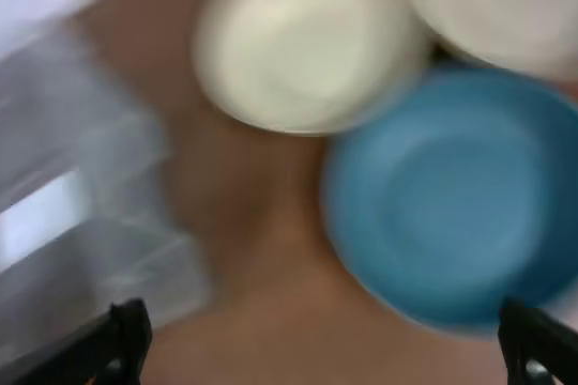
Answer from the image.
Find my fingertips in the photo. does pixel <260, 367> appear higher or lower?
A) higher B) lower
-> B
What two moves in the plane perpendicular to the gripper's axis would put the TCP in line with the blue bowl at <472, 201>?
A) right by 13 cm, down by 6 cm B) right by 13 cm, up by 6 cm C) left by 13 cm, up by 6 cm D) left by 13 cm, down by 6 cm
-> A
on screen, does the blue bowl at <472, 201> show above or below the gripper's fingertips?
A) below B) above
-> B
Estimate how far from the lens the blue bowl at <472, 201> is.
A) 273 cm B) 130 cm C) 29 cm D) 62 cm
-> C
